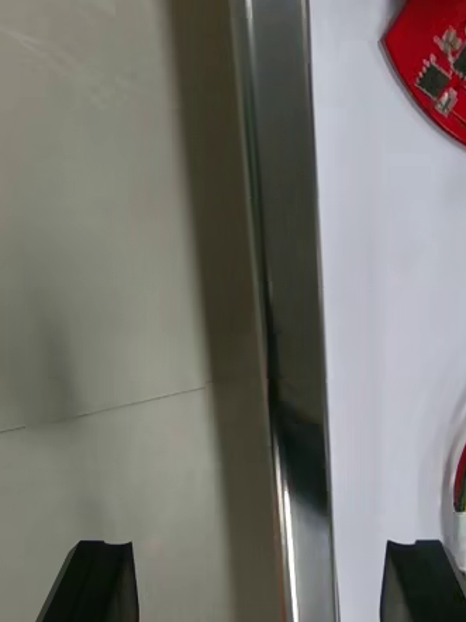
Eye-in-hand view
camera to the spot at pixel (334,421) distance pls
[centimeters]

14.6 centimeters

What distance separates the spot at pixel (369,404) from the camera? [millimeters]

148 millimeters

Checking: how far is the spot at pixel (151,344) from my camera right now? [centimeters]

12.5 centimeters

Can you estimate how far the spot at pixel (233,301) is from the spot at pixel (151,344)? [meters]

0.020 meters

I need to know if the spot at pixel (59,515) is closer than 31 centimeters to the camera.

yes

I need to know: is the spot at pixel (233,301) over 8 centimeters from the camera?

yes

